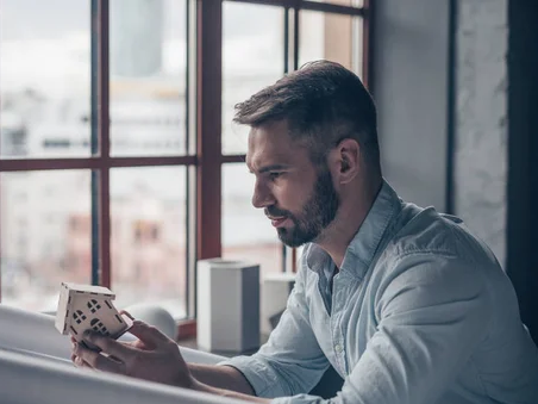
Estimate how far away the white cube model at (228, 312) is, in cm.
214.1
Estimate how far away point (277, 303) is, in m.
2.285
